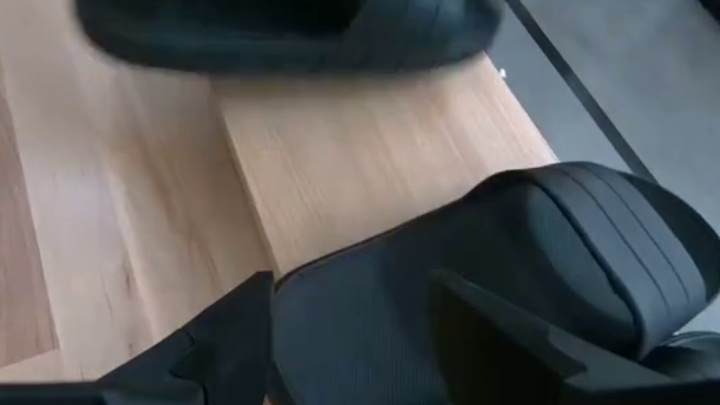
- how much do we shift the wrist sideways to center the fingers on the ribbed strap at (652,271)
[A] left by 137mm [B] right by 137mm
- [B]
- What is the remaining forward travel for the fingers to reach the ribbed strap at (652,271)?
[A] 78mm [B] 115mm
- [A]
